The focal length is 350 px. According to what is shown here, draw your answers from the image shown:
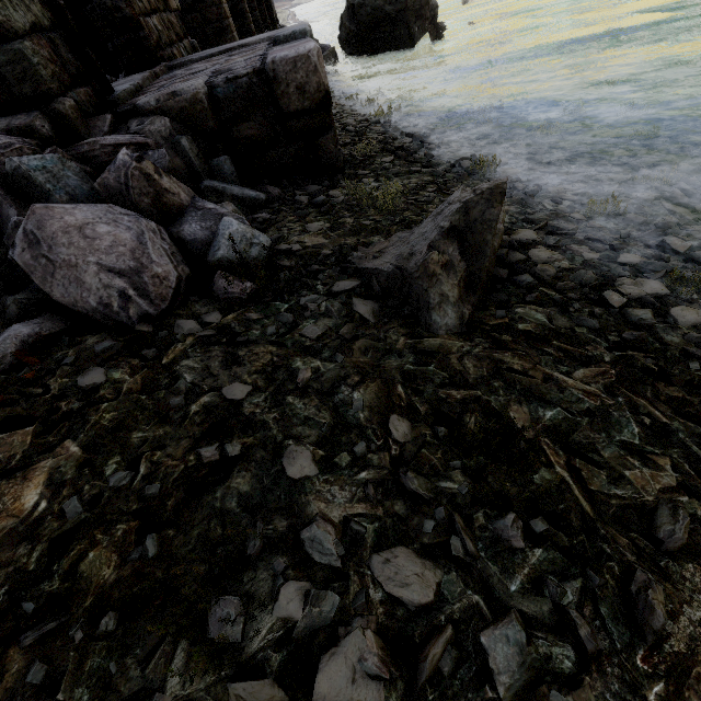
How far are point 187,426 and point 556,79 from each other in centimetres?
1220

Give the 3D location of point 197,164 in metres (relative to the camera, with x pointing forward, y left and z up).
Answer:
(3.45, 1.50, 1.83)

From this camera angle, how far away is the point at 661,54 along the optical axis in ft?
29.8

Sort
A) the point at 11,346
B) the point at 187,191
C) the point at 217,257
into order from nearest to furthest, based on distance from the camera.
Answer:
the point at 11,346, the point at 217,257, the point at 187,191

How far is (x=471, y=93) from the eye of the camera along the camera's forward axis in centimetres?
941

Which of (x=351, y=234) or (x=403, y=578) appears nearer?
(x=403, y=578)

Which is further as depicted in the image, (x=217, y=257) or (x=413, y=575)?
(x=217, y=257)

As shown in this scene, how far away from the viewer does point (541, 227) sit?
2914 millimetres

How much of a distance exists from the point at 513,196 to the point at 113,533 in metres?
4.03

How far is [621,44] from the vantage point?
35.3 ft

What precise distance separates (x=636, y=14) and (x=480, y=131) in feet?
49.4

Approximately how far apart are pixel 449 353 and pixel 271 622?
133 centimetres

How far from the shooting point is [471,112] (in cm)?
693

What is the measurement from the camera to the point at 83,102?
133 inches

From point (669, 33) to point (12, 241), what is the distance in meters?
16.6

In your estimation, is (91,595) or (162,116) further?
(162,116)

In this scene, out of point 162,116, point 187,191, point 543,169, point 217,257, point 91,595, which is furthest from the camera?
point 543,169

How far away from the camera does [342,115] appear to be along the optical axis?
7.51m

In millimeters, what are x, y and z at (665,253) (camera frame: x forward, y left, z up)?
(2561, -2300, 708)

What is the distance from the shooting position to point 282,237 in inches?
114

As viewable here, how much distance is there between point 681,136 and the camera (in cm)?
495

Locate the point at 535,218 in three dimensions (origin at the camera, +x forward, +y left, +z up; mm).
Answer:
(3113, -1639, 1172)

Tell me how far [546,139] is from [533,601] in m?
6.22
